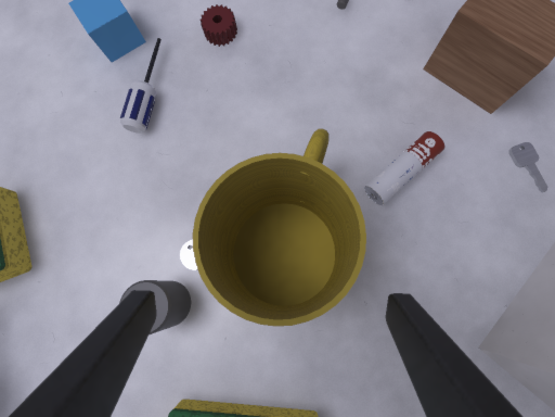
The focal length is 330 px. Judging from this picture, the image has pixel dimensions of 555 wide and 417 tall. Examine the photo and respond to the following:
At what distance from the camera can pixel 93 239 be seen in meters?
0.283

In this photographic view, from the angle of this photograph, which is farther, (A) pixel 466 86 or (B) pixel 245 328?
(A) pixel 466 86

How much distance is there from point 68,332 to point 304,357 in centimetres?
18.8

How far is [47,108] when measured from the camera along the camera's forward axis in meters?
0.313

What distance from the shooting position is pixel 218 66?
1.032 feet

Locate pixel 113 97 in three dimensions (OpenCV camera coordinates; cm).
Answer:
(-15.4, -10.4, 31.3)

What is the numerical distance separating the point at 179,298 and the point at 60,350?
0.114 metres

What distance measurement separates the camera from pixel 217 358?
0.847ft

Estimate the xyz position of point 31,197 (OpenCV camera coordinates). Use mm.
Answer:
(-216, -10, 294)

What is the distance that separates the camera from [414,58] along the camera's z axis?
307mm

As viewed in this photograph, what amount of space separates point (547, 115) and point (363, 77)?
161mm

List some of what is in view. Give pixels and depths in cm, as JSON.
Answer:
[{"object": "key", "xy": [528, 162], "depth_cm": 27.7}, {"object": "mug", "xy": [280, 237], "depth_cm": 27.2}, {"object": "screwdriver", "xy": [140, 101], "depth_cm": 28.6}, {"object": "block", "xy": [494, 49], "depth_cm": 24.3}, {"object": "cylinder", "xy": [167, 302], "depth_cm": 22.2}, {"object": "battery", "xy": [404, 167], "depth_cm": 26.3}]

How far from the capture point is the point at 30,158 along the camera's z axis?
303 millimetres

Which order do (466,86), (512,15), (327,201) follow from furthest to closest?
1. (466,86)
2. (512,15)
3. (327,201)

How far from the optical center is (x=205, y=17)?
308 mm

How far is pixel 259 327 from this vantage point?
26.2 cm

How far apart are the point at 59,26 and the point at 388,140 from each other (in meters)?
0.340

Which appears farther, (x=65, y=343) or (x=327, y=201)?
(x=65, y=343)
